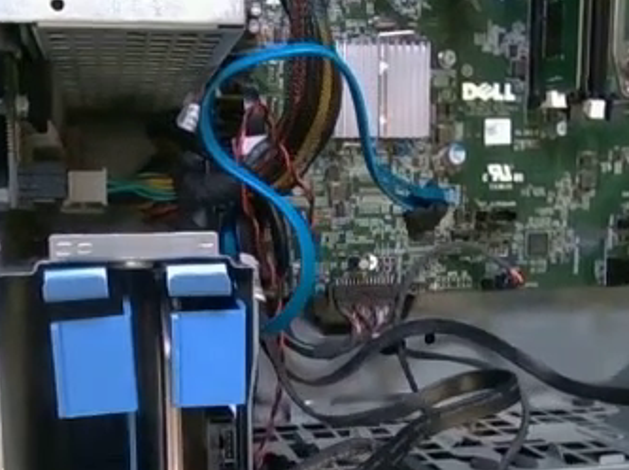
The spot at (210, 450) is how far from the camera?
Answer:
20.4 cm
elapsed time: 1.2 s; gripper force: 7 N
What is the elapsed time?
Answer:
1.2 s
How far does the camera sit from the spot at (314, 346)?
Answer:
34.6 cm
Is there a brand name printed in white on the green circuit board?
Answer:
Yes, there is
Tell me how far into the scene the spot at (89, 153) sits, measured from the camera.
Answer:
31.5 cm
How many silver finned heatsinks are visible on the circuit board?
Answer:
One
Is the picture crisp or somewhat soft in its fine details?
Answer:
The picture is somewhat soft, with fine details on the board slightly blurred.
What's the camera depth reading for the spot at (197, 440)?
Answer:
20.3 cm
